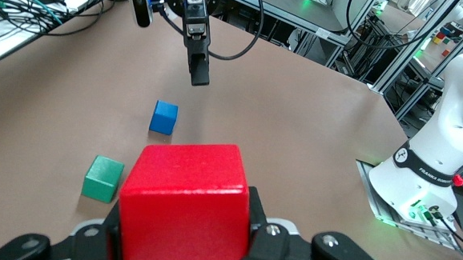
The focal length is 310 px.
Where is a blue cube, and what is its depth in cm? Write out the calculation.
Pixel: (163, 116)
Endpoints: (159, 133), (169, 103)
Span in the image = √((169 − 159)² + (133 − 103)²) = 32 px
Real span ≈ 6.9 cm
Depth = focal length × real span ÷ span in the image = 310 × 6.9 ÷ 32 = 66.8 cm
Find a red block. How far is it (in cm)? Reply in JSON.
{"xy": [184, 210], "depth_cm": 11.2}
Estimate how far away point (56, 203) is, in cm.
48.7
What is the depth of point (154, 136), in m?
0.68
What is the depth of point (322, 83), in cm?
126.8
